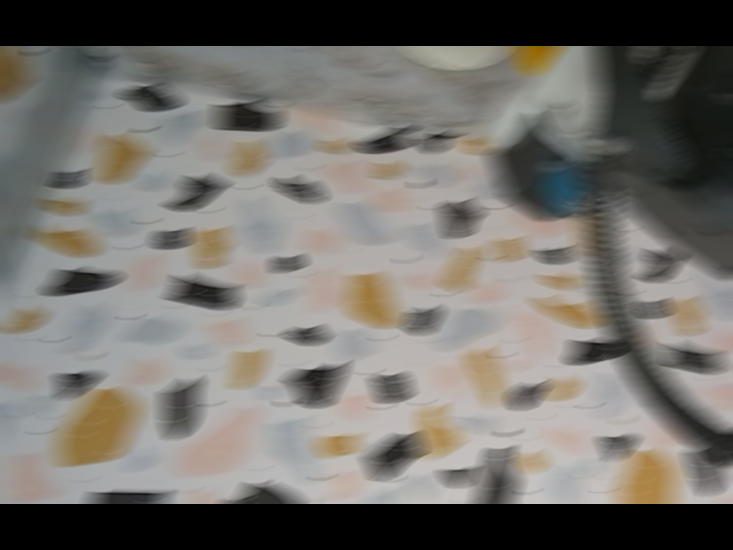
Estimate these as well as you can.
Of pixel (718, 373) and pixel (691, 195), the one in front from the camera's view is pixel (691, 195).
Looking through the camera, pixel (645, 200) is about 16.8 cm away.
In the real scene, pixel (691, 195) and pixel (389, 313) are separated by 49.7 cm, point to point.
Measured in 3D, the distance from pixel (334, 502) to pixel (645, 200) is 47.0 cm.
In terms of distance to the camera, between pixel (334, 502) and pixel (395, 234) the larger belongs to pixel (395, 234).
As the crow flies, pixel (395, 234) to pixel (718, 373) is 37.4 cm.
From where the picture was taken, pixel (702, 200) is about 14.4 cm away.
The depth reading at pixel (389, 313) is 63.6 cm.
